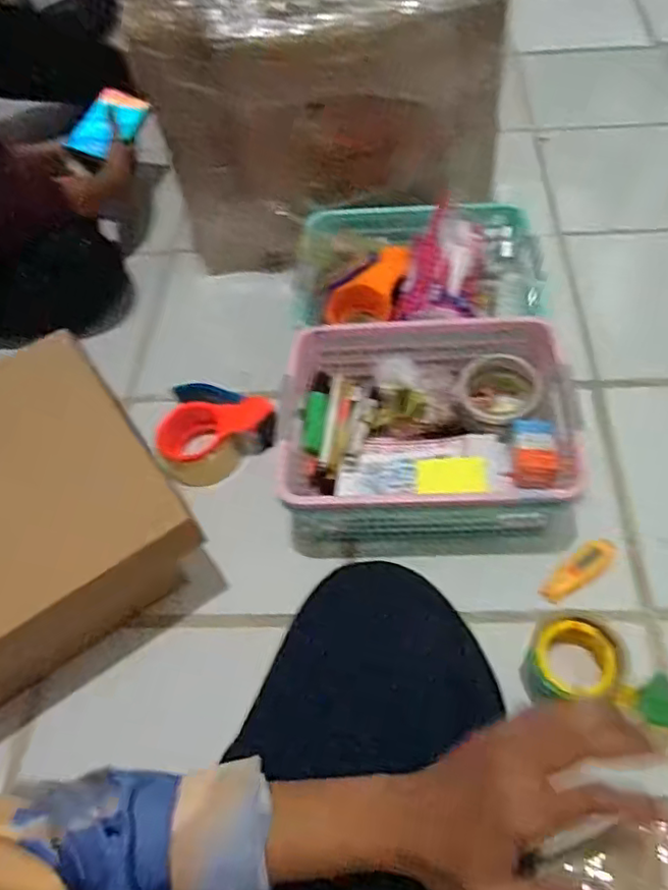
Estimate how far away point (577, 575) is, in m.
0.651
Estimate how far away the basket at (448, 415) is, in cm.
71.1
